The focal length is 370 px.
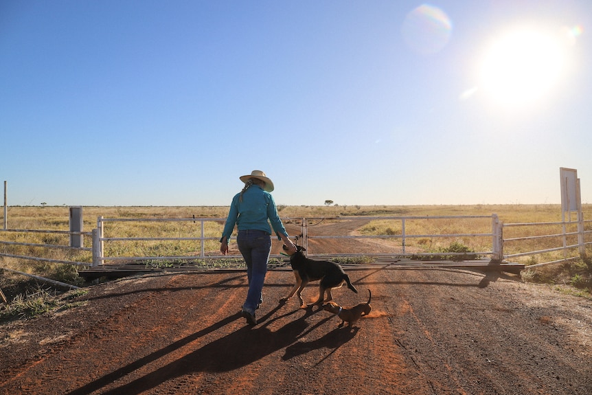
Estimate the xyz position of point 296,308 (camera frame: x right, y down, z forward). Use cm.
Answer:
(1, 162, 548)

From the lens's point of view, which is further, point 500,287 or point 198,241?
point 198,241

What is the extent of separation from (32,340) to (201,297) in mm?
2299

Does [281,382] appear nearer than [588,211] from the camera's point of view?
Yes

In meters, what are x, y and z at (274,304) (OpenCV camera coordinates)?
(-0.33, 1.62, 5.66)

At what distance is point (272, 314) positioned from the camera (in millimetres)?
5152

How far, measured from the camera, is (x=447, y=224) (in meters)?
35.7

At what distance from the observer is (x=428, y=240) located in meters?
20.6

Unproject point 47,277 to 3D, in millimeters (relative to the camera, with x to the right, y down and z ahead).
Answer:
(-6909, 2211, 10367)

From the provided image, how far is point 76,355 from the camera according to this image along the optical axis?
12.8ft

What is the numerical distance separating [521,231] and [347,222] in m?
18.9

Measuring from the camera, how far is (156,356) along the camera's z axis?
3.76 meters

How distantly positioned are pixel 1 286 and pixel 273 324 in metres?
9.57

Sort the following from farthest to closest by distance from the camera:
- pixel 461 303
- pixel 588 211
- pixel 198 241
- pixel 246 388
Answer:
pixel 588 211
pixel 198 241
pixel 461 303
pixel 246 388

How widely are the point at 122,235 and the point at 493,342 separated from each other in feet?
70.5

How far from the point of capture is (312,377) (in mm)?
3293

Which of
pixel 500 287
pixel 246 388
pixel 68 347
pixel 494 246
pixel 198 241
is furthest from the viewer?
pixel 198 241

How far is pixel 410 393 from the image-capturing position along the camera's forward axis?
9.91 feet

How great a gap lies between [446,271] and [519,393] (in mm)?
5418

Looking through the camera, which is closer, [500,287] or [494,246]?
[500,287]

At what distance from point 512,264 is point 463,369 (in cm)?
657

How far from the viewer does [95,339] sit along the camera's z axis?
14.4 ft

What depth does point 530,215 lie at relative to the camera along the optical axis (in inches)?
1811
